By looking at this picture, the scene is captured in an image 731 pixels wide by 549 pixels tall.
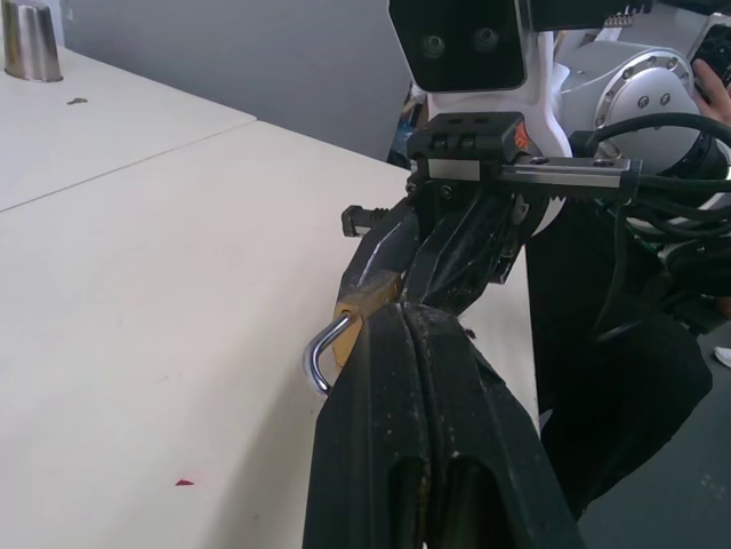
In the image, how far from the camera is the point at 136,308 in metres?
0.26

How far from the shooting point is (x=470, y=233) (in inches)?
5.15

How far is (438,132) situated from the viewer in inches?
6.04

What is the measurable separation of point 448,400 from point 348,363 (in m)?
0.02

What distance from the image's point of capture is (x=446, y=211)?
0.15m

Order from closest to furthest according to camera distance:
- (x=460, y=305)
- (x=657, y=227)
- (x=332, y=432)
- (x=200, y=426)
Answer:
(x=332, y=432), (x=460, y=305), (x=200, y=426), (x=657, y=227)

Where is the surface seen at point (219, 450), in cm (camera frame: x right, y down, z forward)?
(-6.3, 7.6, 19.6)

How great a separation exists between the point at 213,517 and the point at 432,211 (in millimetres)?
143

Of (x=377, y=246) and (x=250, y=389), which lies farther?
(x=250, y=389)

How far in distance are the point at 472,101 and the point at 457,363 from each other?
0.12 meters

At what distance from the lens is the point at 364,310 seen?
0.351 feet

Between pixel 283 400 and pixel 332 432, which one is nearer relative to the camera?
pixel 332 432

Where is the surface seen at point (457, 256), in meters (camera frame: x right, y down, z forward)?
(0.026, -0.005, 0.124)

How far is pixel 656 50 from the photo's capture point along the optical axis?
0.688ft

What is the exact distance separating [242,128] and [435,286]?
0.53 metres

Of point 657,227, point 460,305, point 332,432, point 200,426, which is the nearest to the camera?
point 332,432

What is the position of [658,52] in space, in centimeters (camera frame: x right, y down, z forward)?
(13.9, -10.6, 21.0)

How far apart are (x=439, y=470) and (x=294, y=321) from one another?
228 millimetres

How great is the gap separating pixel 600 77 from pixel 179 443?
9.99 inches

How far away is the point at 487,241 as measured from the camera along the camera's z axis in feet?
0.45

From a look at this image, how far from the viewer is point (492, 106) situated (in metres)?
0.16

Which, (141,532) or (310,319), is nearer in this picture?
(141,532)

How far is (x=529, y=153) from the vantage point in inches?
5.89
